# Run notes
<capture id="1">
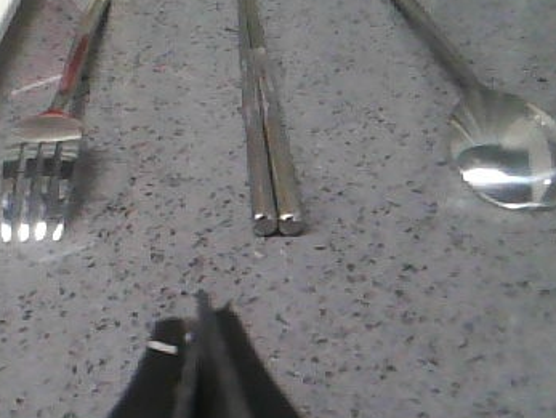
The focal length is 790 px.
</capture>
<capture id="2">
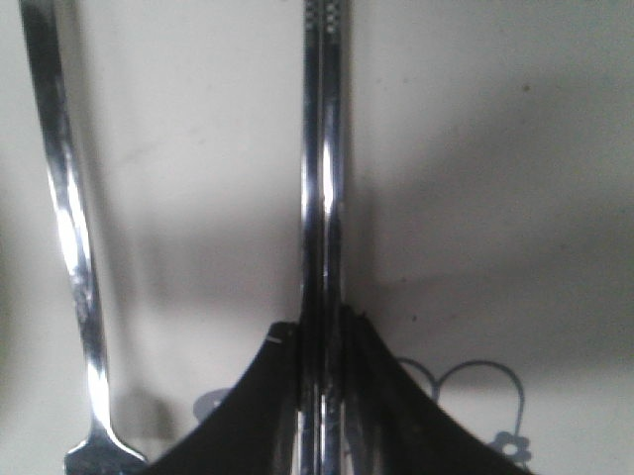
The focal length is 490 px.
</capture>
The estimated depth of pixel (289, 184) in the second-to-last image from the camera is 24.4 centimetres.
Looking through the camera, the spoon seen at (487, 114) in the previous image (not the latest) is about 26.4 centimetres away.
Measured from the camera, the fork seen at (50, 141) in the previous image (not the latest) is 23.8 centimetres away.
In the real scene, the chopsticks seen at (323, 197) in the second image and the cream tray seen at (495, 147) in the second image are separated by 4.0 centimetres, point to point.
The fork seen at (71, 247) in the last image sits 12.2 centimetres from the camera.
